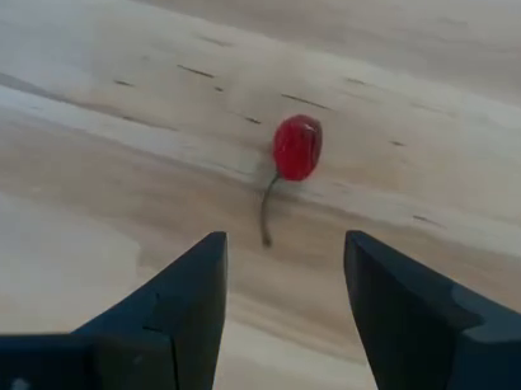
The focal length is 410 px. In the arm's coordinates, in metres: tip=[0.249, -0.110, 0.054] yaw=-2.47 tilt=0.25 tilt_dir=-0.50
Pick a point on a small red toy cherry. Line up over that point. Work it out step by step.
Small red toy cherry: at (296, 149)
Spot straight below the gripper: (292, 201)
Offset right in the image: about 0.001 m
Offset up in the image: about 0.024 m
Image right, in the arm's axes = (cos(yaw), sin(yaw)) = (cos(-2.47), sin(-2.47)) = (-0.783, -0.622)
Image up, in the arm's axes = (-sin(yaw), cos(yaw)) = (0.622, -0.783)
Move = offset right * image right + offset up * image up = 0.001 * (-0.783, -0.622) + 0.024 * (0.622, -0.783) = (0.014, -0.019) m
New position = tip + move = (0.249, -0.110) + (0.014, -0.019) = (0.263, -0.129) m
Length of the move = sqrt(0.014^2 + (-0.019)^2) = 0.024 m
Lined up already (within 0.02 m)? 0.024 >= 0.02, so no
